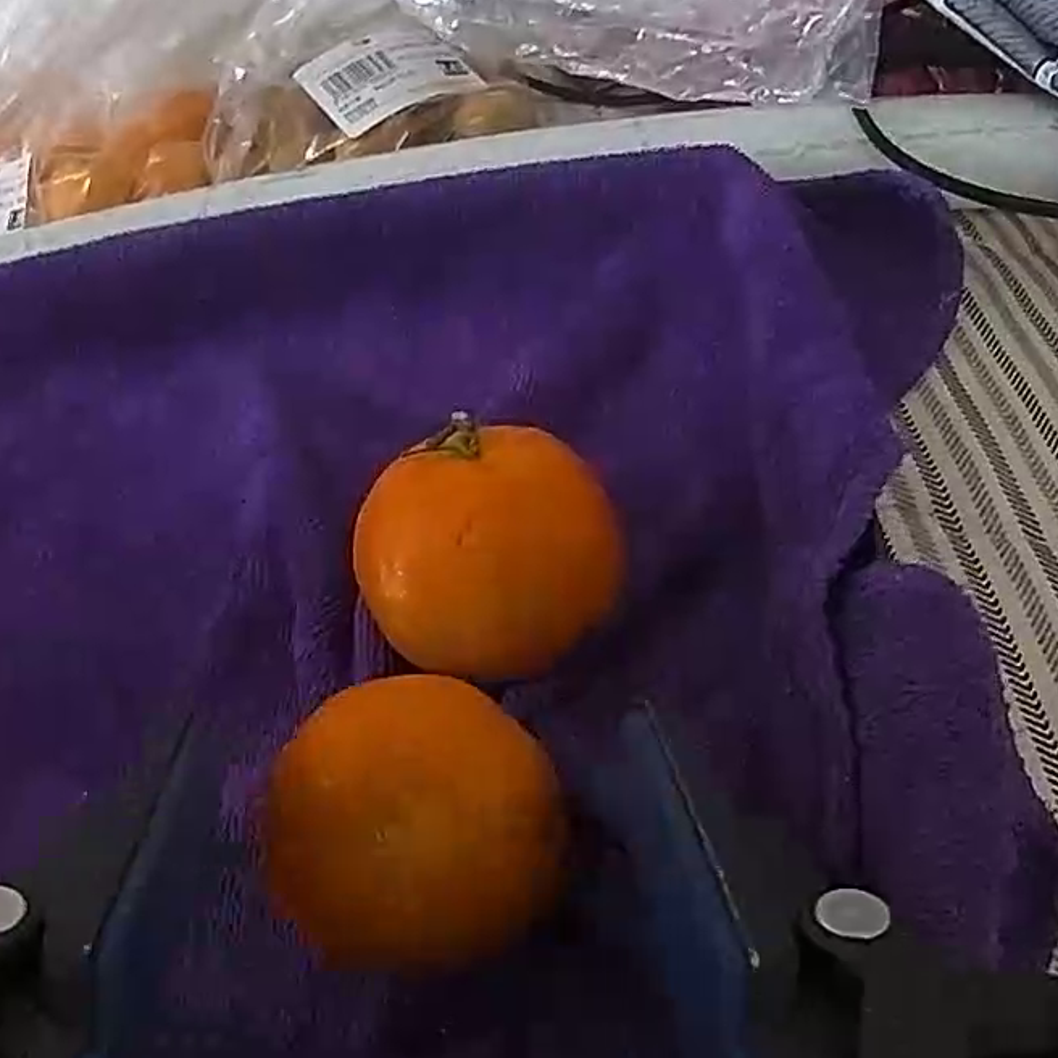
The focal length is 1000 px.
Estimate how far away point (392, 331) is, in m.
0.237
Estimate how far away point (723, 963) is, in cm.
7.2
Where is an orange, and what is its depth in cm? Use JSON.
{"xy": [413, 823], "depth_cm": 11.3}
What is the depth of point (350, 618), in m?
0.173
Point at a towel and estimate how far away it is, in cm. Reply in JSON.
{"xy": [37, 510], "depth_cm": 22.5}
